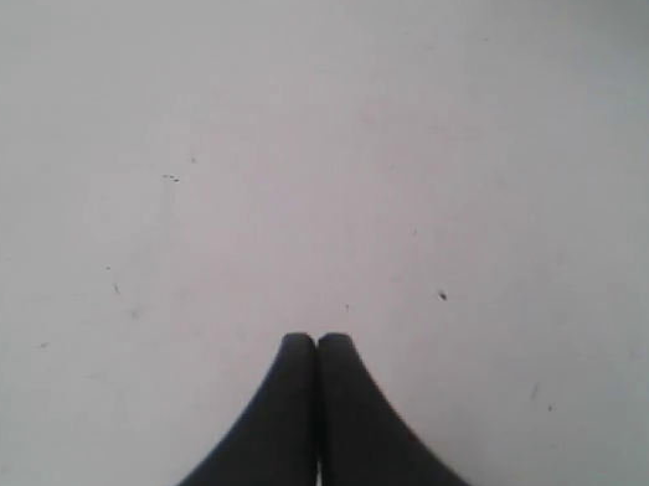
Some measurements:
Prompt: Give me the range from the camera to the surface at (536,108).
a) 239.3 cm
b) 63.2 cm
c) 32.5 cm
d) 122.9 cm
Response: c) 32.5 cm

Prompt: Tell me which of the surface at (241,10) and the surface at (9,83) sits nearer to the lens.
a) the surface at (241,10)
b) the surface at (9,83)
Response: b) the surface at (9,83)

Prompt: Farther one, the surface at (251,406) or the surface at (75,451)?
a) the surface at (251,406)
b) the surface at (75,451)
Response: b) the surface at (75,451)

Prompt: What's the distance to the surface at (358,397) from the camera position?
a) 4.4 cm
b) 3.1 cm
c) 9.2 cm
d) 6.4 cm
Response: c) 9.2 cm

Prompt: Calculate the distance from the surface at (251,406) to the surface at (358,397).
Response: 1.6 cm.

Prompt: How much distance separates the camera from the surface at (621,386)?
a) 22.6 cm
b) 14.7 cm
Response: a) 22.6 cm

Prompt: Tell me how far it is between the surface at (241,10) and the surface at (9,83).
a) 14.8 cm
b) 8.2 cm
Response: a) 14.8 cm

